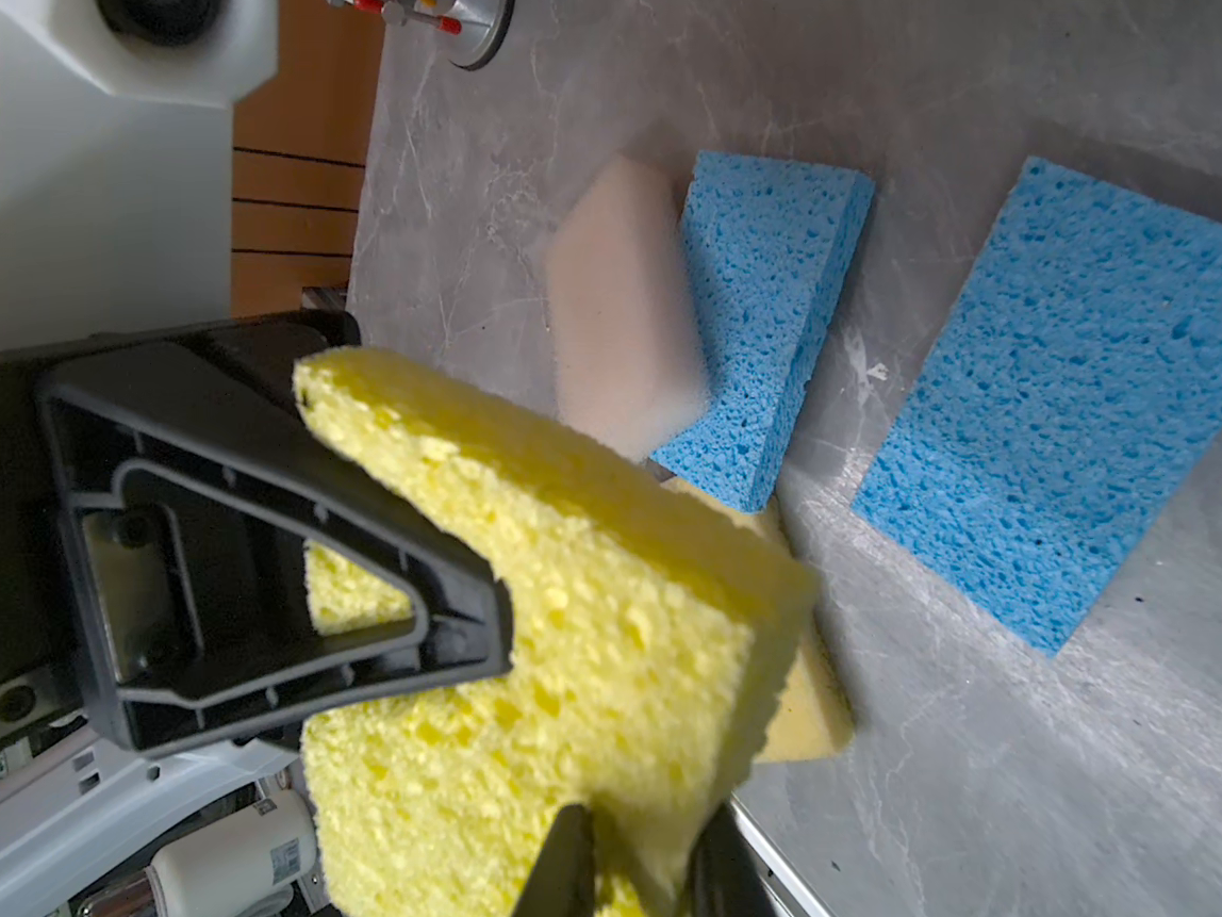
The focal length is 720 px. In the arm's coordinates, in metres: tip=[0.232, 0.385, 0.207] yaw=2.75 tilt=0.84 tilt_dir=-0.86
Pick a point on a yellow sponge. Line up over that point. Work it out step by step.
Yellow sponge: at (659, 601)
Going straight down, the gripper lands at: (631, 837)
Offset right in the image ≈ 0.010 m
Offset up in the image ≈ 0.034 m
Image right, in the arm's axes = (cos(yaw), sin(yaw)) = (cos(2.75), sin(2.75)) = (-0.924, 0.382)
Image up, in the arm's axes = (-sin(yaw), cos(yaw)) = (-0.382, -0.924)
Move = offset right × image right + offset up × image up = 0.010 × (-0.924, 0.382) + 0.034 × (-0.382, -0.924) = (-0.022, -0.028) m
Goal = tip + move = (0.232, 0.385) + (-0.022, -0.028) = (0.210, 0.357) m
Length of the move = √((-0.022)² + (-0.028)²) = 0.036 m
Lined up before the move (within 0.02 m)? 0.036 ≥ 0.02, so no
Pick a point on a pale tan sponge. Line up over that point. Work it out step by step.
Pale tan sponge: at (624, 326)
Going straight down, the gripper lands at: (631, 837)
Offset right in the image ≈ -0.140 m
Offset up in the image ≈ 0.064 m
Image right, in the arm's axes = (cos(yaw), sin(yaw)) = (cos(2.75), sin(2.75)) = (-0.924, 0.382)
Image up, in the arm's axes = (-sin(yaw), cos(yaw)) = (-0.382, -0.924)
Move = offset right × image right + offset up × image up = -0.140 × (-0.924, 0.382) + 0.064 × (-0.382, -0.924) = (0.105, -0.113) m
Goal = tip + move = (0.232, 0.385) + (0.105, -0.113) = (0.337, 0.272) m
Length of the move = √(0.105² + (-0.113)²) = 0.154 m
Lined up before the move (within 0.02 m)? 0.154 ≥ 0.02, so no
